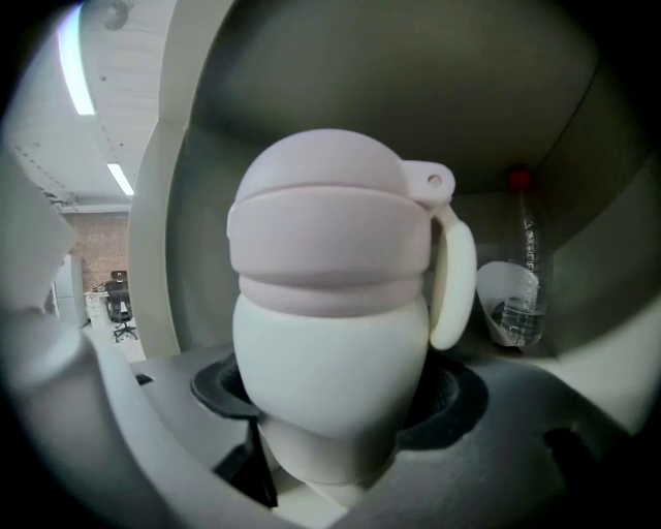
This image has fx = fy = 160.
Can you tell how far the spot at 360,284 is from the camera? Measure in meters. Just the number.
0.044
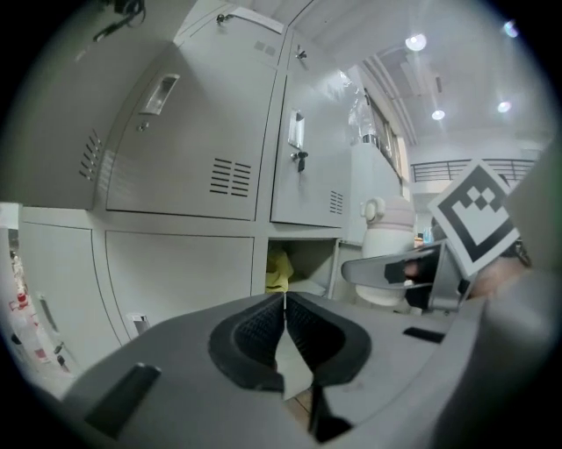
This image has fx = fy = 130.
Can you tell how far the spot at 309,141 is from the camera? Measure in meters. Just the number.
0.291
